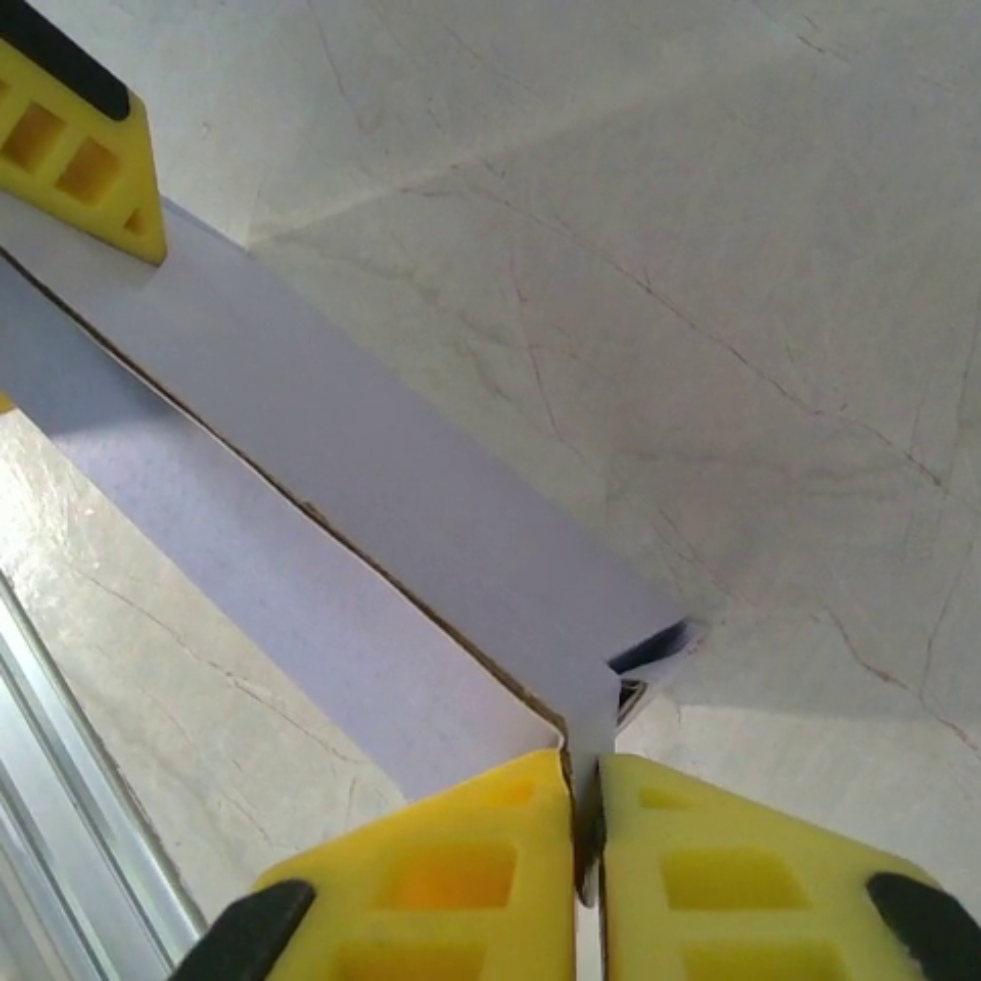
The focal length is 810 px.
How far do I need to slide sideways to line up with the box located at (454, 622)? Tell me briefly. 1.6 centimeters to the left or so.
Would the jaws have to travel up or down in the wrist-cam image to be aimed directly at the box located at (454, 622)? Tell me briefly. Up.
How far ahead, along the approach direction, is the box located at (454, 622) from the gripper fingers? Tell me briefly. 1.4 centimeters ahead.
